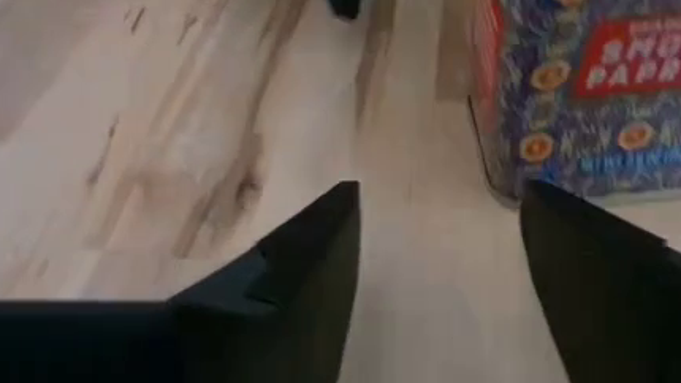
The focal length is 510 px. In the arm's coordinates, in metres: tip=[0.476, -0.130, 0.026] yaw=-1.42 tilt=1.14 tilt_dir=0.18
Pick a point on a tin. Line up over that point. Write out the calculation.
Tin: at (646, 5)
Where the gripper would land: (429, 264)
Gap right in the picture ≈ 0.037 m
Gap up in the picture ≈ 0.012 m
Picture right, in the arm's axes = (cos(yaw), sin(yaw)) = (cos(-1.42), sin(-1.42)) = (0.150, -0.989)
Picture up, in the arm's axes = (-sin(yaw), cos(yaw)) = (0.989, 0.150)
Move = gap right · picture right + gap up · picture up = 0.037 · (0.150, -0.989) + 0.012 · (0.989, 0.150) = (0.017, -0.035) m
Target = tip + move = (0.476, -0.130) + (0.017, -0.035) = (0.493, -0.165) m
Length of the move = √(0.017² + (-0.035)²) = 0.039 m
Lined up before moving (within 0.02 m)? 0.039 ≥ 0.02, so no
